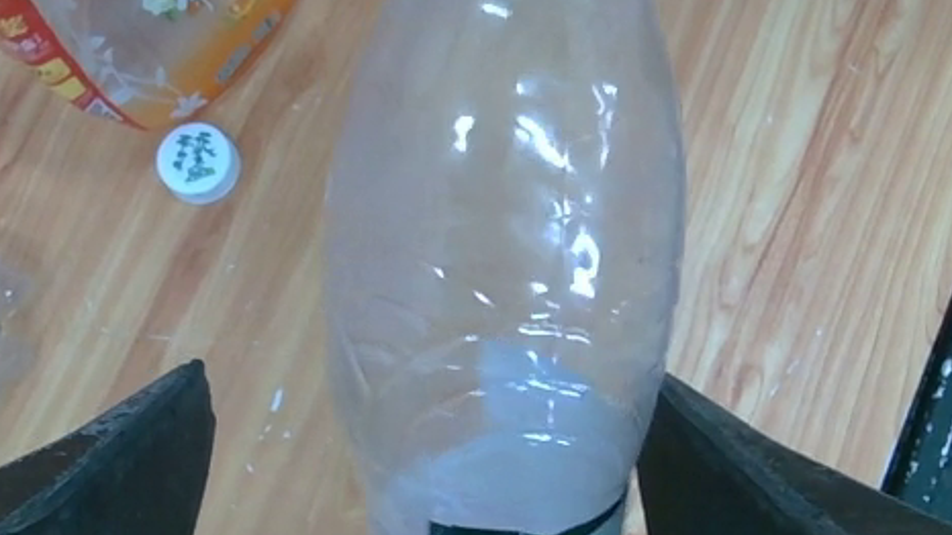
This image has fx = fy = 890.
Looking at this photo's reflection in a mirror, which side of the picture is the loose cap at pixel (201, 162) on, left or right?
Right
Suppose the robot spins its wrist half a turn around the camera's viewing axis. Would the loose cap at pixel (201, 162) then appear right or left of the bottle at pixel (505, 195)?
Right
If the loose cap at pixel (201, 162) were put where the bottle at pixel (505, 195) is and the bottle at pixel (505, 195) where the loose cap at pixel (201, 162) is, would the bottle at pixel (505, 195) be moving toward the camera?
No
